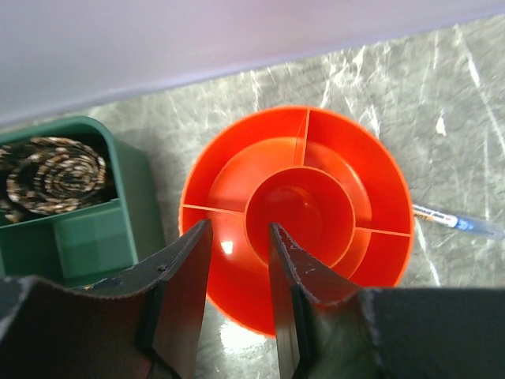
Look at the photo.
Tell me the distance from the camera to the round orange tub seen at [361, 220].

Roughly 0.231 metres.

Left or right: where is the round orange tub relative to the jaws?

Right!

